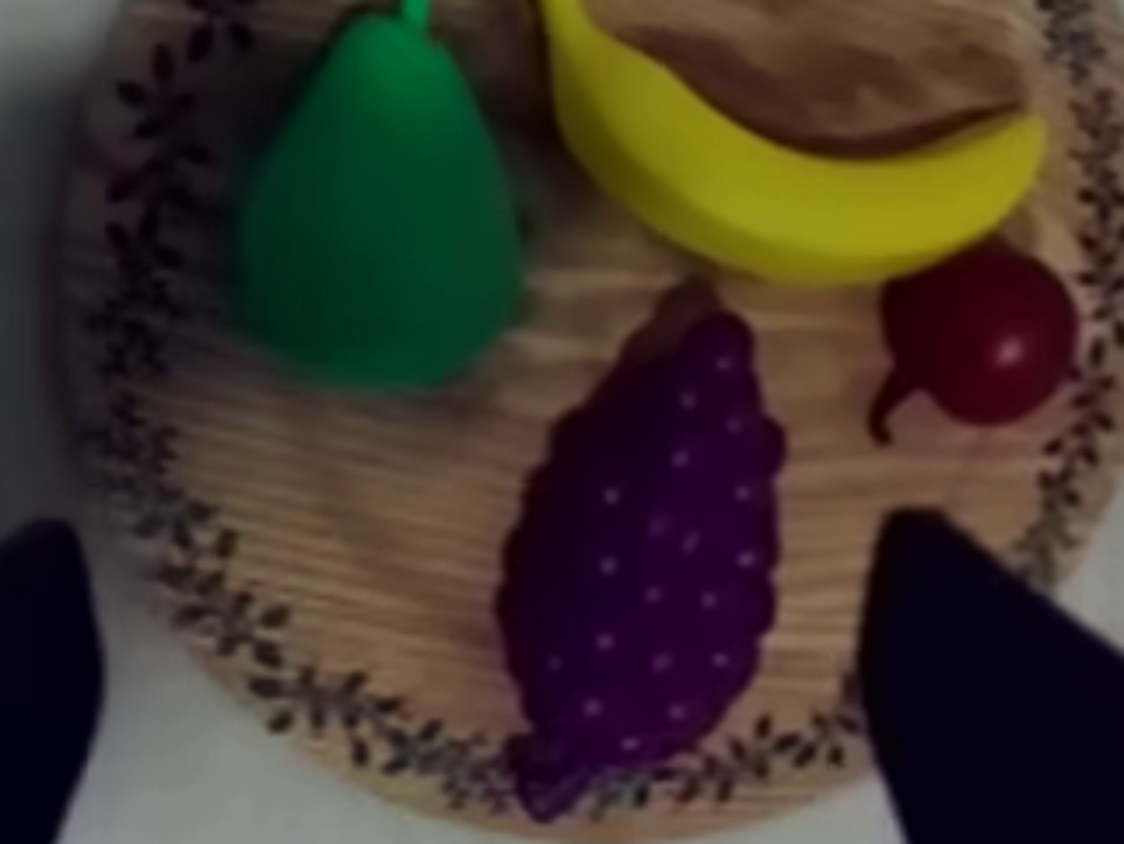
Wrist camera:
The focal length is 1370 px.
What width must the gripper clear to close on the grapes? In reality, the grapes are 6.7 centimetres wide.
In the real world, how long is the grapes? The true length of the grapes, not its pixel size, is 11.3 centimetres.
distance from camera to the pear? Along the camera's viewing axis, the pear is 27.7 centimetres out.
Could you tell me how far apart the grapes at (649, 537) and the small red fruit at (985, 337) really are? Measured in 3D, the distance from the grapes to the small red fruit is 10.2 centimetres.
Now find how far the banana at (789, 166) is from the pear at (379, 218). The actual distance between the pear and the banana is close to 10.1 centimetres.
